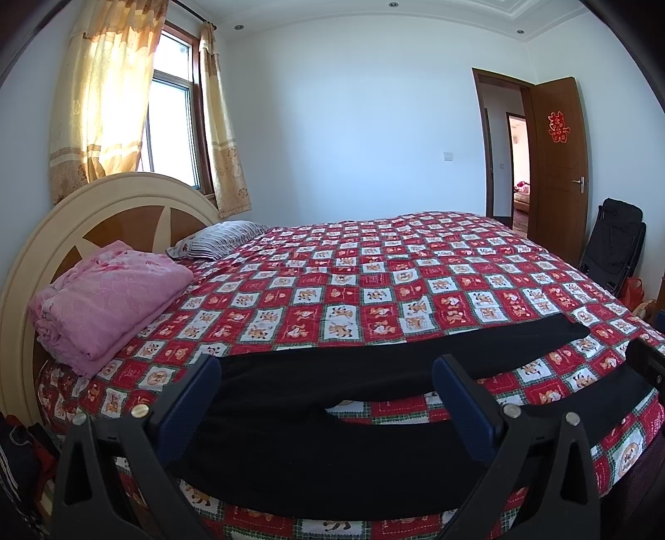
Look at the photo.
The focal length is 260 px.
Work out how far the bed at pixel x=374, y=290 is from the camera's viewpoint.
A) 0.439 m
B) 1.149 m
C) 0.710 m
C
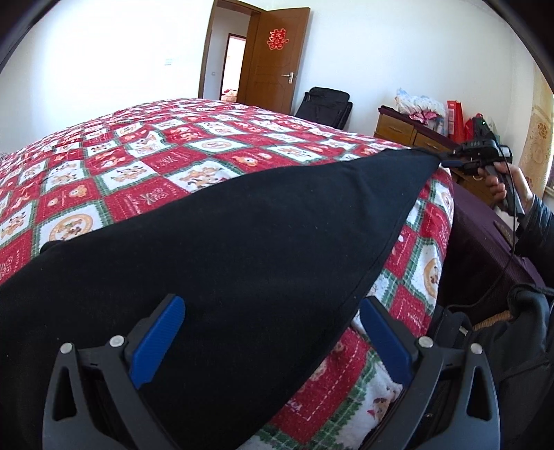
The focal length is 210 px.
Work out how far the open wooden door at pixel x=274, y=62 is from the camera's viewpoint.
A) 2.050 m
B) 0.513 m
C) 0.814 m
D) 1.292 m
A
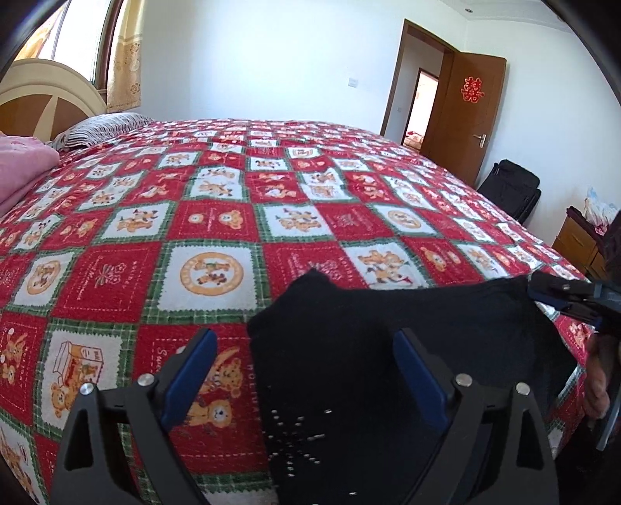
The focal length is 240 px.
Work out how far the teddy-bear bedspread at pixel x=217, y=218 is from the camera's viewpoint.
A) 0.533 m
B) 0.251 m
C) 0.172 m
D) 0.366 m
B
